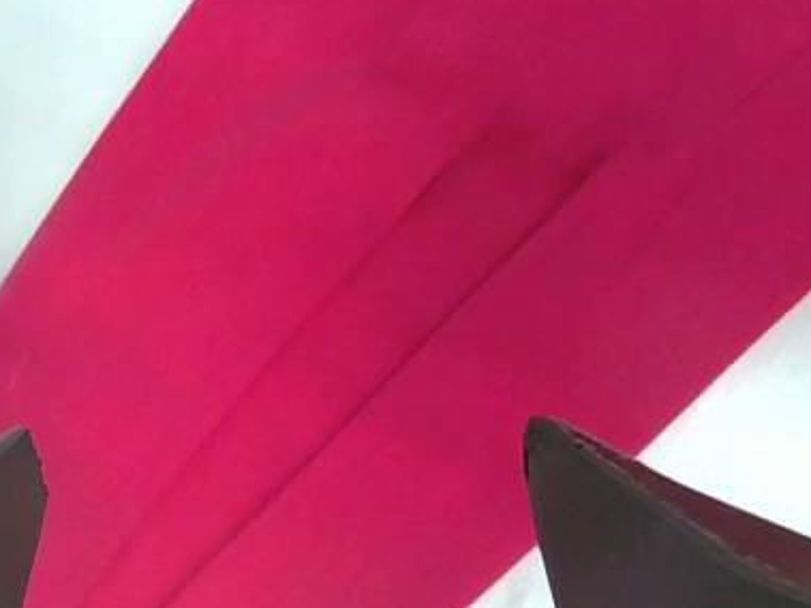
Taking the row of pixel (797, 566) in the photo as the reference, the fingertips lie above it.
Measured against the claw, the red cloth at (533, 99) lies right.
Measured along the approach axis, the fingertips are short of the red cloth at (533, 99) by 17 cm.
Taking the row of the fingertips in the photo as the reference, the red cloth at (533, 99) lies above it.
